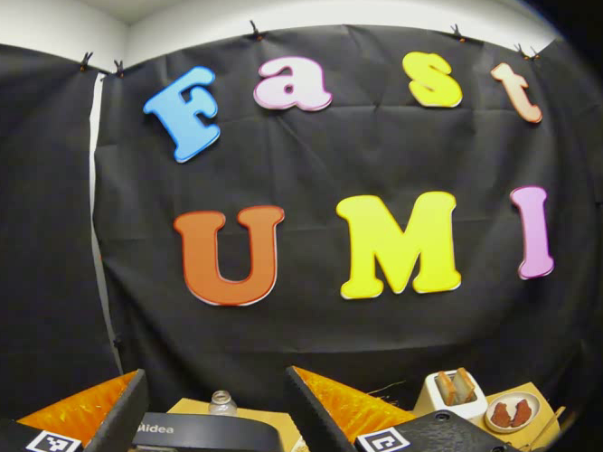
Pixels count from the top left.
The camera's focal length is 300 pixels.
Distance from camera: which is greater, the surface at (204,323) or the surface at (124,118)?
Looks like the surface at (124,118).

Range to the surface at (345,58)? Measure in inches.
Maybe 30.9 inches.

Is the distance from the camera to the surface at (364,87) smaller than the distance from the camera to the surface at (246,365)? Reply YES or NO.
NO

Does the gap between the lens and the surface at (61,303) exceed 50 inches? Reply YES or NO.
NO

